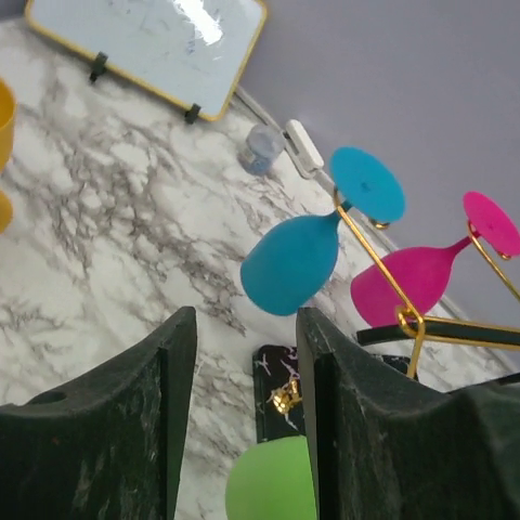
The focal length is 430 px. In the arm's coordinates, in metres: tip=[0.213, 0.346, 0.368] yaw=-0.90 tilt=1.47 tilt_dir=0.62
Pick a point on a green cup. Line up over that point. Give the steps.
Green cup: at (270, 479)
Going straight down, the gripper lands at: (104, 459)
Gap right in the image ~ 0.093 m
Gap up in the image ~ -0.033 m
Image right, in the arm's axes = (cos(yaw), sin(yaw)) = (cos(-0.90), sin(-0.90)) = (0.622, -0.783)
Image up, in the arm's axes = (-sin(yaw), cos(yaw)) = (0.783, 0.622)
Move = gap right * image right + gap up * image up = 0.093 * (0.622, -0.783) + (-0.033) * (0.783, 0.622) = (0.032, -0.093) m
Goal = tip + move = (0.213, 0.346) + (0.032, -0.093) = (0.245, 0.253) m
Distance to move = sqrt(0.032**2 + (-0.093)**2) = 0.098 m
Lined up before the move (within 0.02 m)? 0.098 >= 0.02, so no
